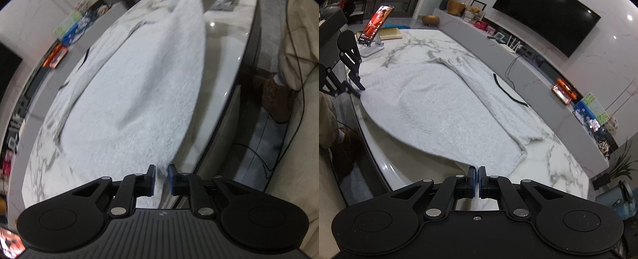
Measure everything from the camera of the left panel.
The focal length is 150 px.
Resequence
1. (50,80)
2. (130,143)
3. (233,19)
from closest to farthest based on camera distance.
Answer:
(130,143)
(233,19)
(50,80)

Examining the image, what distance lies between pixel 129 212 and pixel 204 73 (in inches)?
8.89

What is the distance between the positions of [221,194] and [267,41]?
0.890 meters

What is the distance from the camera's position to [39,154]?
0.378 m

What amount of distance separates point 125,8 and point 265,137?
169.1 cm

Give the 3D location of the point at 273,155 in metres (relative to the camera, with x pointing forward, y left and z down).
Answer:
(0.456, -0.431, 0.087)

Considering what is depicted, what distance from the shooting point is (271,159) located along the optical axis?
0.457m

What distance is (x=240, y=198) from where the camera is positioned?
6.3cm

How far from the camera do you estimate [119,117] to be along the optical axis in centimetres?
24.7

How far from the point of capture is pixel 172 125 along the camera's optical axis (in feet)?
0.581

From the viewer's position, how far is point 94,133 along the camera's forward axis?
26.7cm

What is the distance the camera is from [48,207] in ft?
0.162

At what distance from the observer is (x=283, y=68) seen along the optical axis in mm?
256

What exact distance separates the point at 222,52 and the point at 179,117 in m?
0.158

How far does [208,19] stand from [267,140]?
0.483 m

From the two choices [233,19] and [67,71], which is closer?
[233,19]

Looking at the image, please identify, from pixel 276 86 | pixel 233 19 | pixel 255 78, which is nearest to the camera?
pixel 233 19

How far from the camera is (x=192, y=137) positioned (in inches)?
7.62

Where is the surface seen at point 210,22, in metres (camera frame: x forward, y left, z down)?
(0.267, -0.112, -0.257)

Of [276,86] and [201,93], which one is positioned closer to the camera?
[201,93]

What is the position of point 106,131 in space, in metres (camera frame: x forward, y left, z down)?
(0.250, 0.099, -0.002)

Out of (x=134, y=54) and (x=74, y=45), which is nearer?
(x=134, y=54)

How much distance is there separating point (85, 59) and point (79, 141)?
1.227 ft
